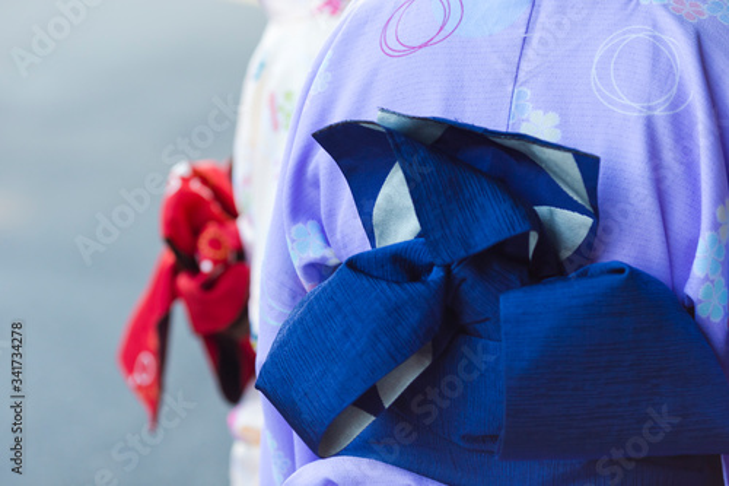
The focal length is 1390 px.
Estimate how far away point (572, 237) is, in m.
0.910
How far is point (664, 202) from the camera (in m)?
0.908
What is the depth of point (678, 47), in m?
0.905
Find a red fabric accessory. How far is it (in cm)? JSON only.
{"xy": [196, 283], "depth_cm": 157.1}
